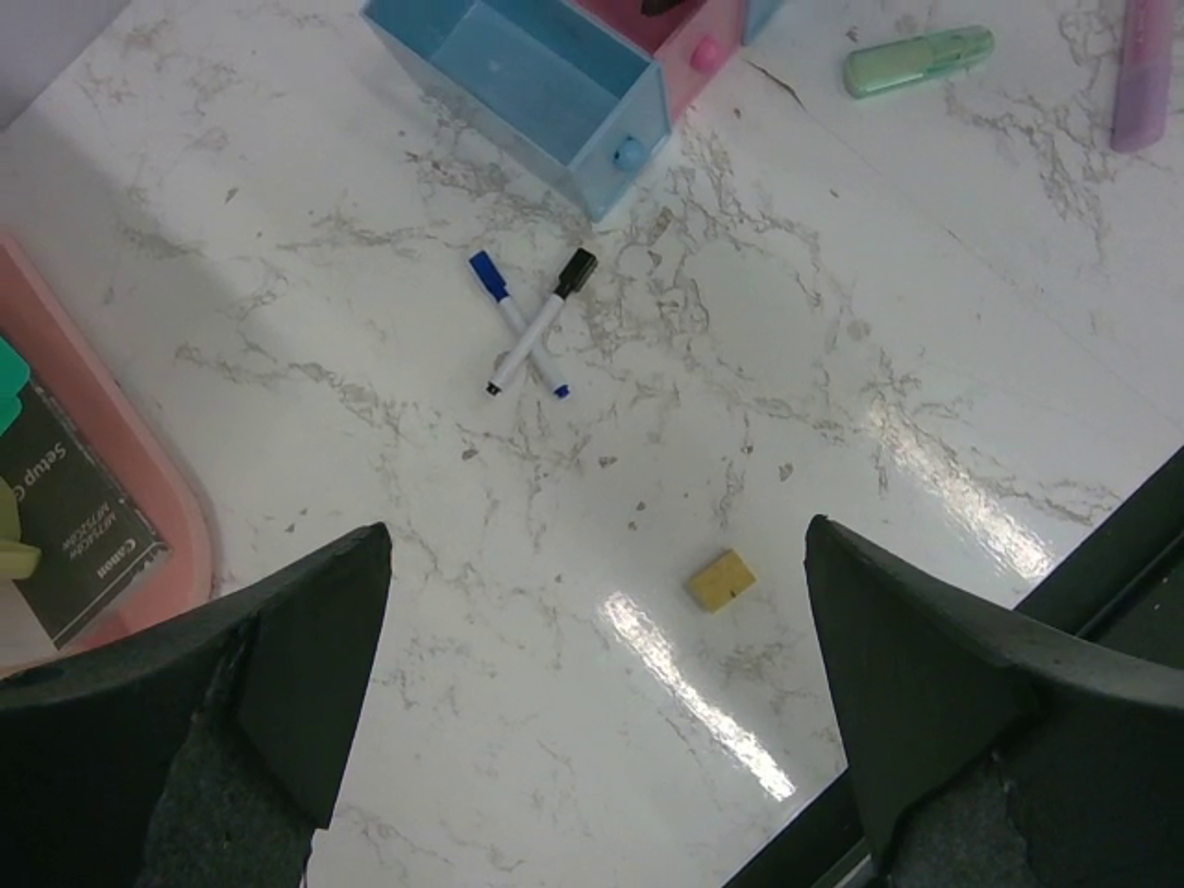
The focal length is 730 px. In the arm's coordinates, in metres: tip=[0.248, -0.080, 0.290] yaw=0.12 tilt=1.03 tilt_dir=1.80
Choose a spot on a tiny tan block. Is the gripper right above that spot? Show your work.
Tiny tan block: pixel (729, 574)
Spot straight below the gripper: (686, 545)
Offset right in the picture: about 0.024 m
Offset up in the picture: about -0.016 m
Picture right, in the arm's axes = (cos(yaw), sin(yaw)) = (cos(0.12), sin(0.12)) = (0.993, 0.120)
Picture up, in the arm's axes = (-sin(yaw), cos(yaw)) = (-0.120, 0.993)
Move = offset right * picture right + offset up * picture up = 0.024 * (0.993, 0.120) + (-0.016) * (-0.120, 0.993) = (0.026, -0.013) m
Target = tip + move = (0.248, -0.080) + (0.026, -0.013) = (0.274, -0.093) m
Distance to move = sqrt(0.026^2 + (-0.013)^2) = 0.029 m
Lined up (within 0.02 m)? 0.029 >= 0.02, so no
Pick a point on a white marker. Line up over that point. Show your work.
White marker: pixel (581, 267)
Spot straight below the gripper: (686, 545)
Offset right in the picture: about -0.059 m
Offset up in the picture: about 0.166 m
Picture right, in the arm's axes = (cos(yaw), sin(yaw)) = (cos(0.12), sin(0.12)) = (0.993, 0.120)
Picture up, in the arm's axes = (-sin(yaw), cos(yaw)) = (-0.120, 0.993)
Move = offset right * picture right + offset up * picture up = -0.059 * (0.993, 0.120) + 0.166 * (-0.120, 0.993) = (-0.079, 0.158) m
Target = tip + move = (0.248, -0.080) + (-0.079, 0.158) = (0.169, 0.078) m
Distance to move = sqrt((-0.079)^2 + 0.158^2) = 0.177 m
Already lined up (within 0.02 m)? 0.177 >= 0.02, so no
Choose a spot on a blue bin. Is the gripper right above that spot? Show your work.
Blue bin: pixel (568, 97)
Spot straight below the gripper: (686, 545)
Offset right in the picture: about -0.068 m
Offset up in the picture: about 0.284 m
Picture right, in the arm's axes = (cos(yaw), sin(yaw)) = (cos(0.12), sin(0.12)) = (0.993, 0.120)
Picture up, in the arm's axes = (-sin(yaw), cos(yaw)) = (-0.120, 0.993)
Move = offset right * picture right + offset up * picture up = -0.068 * (0.993, 0.120) + 0.284 * (-0.120, 0.993) = (-0.102, 0.274) m
Target = tip + move = (0.248, -0.080) + (-0.102, 0.274) = (0.146, 0.194) m
Distance to move = sqrt((-0.102)^2 + 0.274^2) = 0.292 m
Lined up (within 0.02 m)? 0.292 >= 0.02, so no
